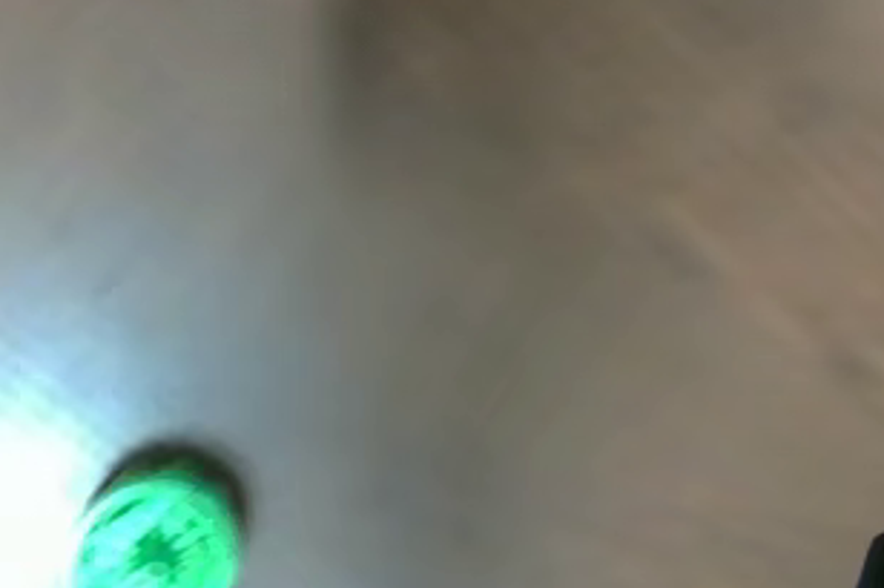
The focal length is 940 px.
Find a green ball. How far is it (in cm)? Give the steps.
Location: (153, 569)
Edges: (76, 555), (239, 555)
Span in the image = 239 - 76 = 163 px
Real span: about 5.1 cm
Depth = focal length * real span / span in the image = 940 * 5.1 / 163 = 29.4 cm
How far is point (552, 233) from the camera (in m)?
0.330
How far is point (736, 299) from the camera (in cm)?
34.2
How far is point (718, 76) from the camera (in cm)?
33.5
